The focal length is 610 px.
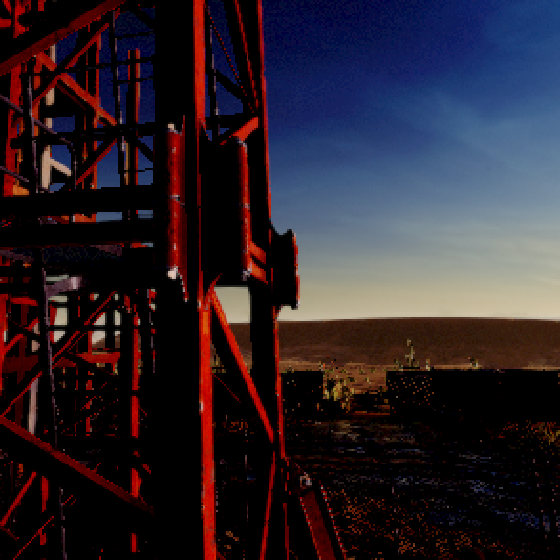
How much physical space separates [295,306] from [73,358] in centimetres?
406

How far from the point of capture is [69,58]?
5.11 meters

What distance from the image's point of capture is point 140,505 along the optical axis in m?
2.42

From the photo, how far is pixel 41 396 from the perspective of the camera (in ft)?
32.9

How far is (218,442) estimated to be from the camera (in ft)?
15.4

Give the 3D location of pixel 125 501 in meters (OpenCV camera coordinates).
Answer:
(-0.59, 0.80, 2.39)

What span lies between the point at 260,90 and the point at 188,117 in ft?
8.38

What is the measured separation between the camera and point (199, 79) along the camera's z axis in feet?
8.32

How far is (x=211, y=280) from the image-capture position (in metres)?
2.43

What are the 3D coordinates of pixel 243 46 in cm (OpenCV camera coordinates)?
(-26, -170, 426)

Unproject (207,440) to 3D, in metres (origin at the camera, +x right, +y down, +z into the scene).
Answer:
(-0.29, 0.58, 2.41)

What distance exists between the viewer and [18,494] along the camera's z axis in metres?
9.28

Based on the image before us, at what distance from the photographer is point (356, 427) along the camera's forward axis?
1338 inches

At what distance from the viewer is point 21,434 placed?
2.47 m
